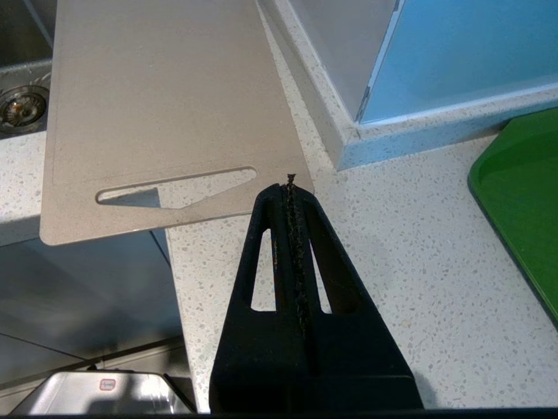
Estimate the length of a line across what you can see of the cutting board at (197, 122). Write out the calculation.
Physical span ≈ 25.5 cm
Edges: (48, 122), (293, 122)
Apparent span = 293 - 48 = 245 px
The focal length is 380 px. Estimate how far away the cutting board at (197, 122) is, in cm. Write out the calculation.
Depth = focal length * physical span / apparent span = 380 * 25.5 / 245 = 39.6 cm
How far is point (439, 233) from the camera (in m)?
0.337
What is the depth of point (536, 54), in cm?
30.7
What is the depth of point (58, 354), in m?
0.813
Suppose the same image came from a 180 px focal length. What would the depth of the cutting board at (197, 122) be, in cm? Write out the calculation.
Depth = focal length * physical span / apparent span = 180 * 25.5 / 245 = 18.7 cm
